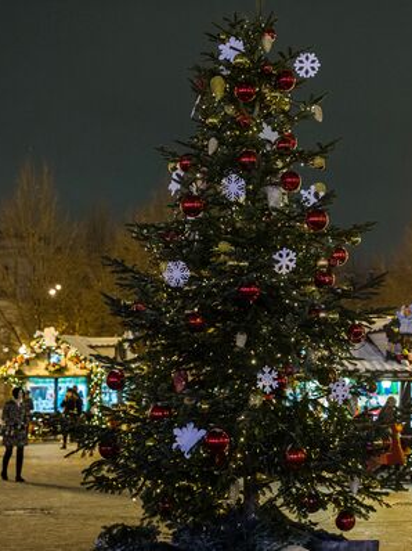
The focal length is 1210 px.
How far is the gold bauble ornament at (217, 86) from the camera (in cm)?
1095.3
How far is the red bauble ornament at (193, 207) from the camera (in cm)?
1071.9
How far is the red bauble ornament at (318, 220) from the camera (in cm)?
1083.6
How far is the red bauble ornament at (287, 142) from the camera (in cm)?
1117.2
